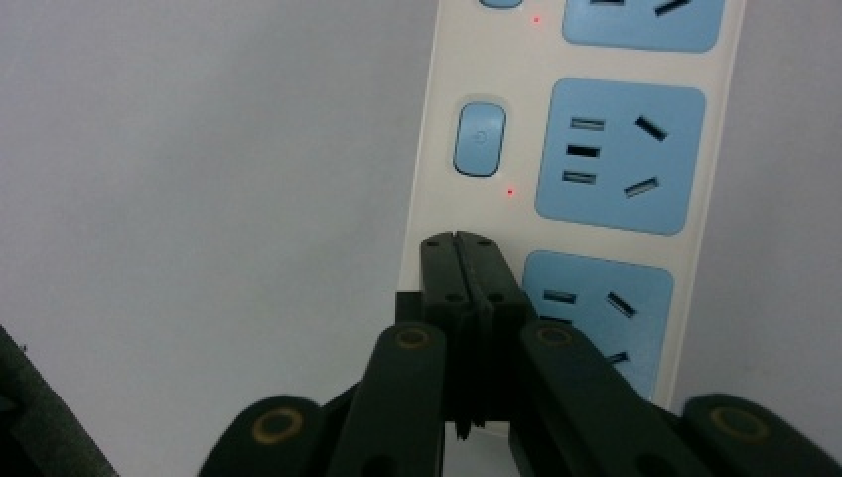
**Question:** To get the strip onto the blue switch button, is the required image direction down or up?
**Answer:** Down

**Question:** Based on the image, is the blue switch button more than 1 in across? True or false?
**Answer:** False

